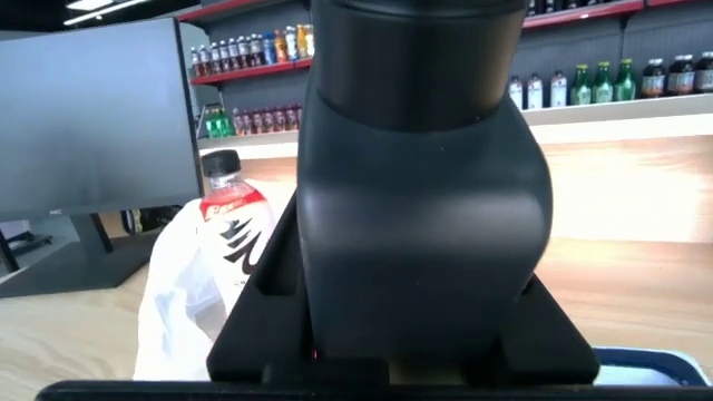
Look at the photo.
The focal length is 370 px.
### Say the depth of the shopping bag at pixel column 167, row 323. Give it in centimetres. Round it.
About 32 cm.

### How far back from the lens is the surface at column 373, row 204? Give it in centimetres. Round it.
That's 5 cm.

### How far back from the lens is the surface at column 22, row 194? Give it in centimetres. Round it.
59 cm from the camera.

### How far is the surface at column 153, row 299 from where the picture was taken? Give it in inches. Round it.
Approximately 13 in.

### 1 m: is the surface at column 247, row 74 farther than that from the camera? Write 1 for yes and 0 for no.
1

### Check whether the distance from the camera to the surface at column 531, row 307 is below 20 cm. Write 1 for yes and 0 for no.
1

